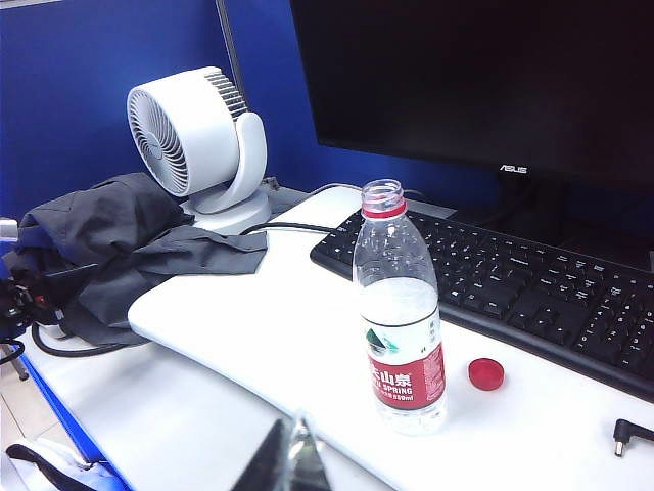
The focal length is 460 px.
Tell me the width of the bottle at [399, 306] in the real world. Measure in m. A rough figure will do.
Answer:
0.06 m
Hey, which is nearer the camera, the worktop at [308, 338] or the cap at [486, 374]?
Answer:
the cap
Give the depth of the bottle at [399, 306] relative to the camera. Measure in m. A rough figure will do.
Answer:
0.34 m
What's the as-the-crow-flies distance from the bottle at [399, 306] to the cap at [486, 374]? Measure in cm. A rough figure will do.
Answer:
16 cm
